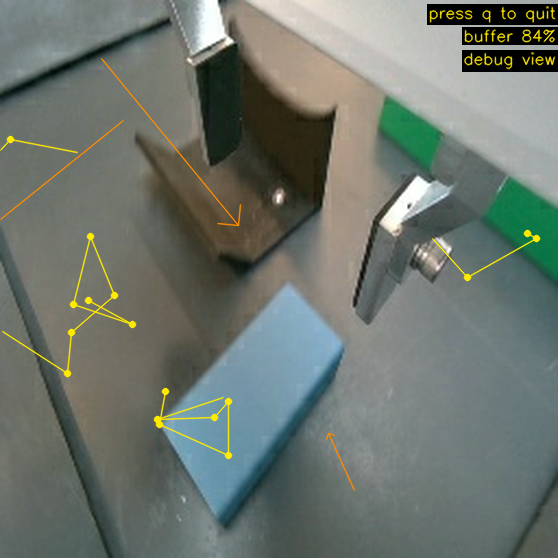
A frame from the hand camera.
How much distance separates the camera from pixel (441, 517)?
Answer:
Pixel (441, 517) has a depth from the camera of 19.3 cm.
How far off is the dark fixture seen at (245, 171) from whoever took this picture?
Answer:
The dark fixture seen at (245, 171) sits 30.1 cm from the camera.
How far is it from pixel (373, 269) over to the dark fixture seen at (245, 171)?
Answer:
A straight line from pixel (373, 269) to the dark fixture seen at (245, 171) would be 20.0 cm long.
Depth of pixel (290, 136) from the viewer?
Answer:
The distance from the camera to pixel (290, 136) is 27.4 cm.
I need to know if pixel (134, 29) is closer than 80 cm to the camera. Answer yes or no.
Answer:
yes
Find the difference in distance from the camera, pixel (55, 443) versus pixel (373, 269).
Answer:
From the camera, pixel (55, 443) is more distant than pixel (373, 269) by 7.2 cm.
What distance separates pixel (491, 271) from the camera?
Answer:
Along the camera's viewing axis, pixel (491, 271) is 26.7 cm out.
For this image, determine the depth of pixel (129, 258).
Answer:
From the lens, pixel (129, 258) is about 26.8 cm away.
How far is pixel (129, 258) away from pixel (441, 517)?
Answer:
As the crow flies, pixel (129, 258) to pixel (441, 517) is 25.1 cm.
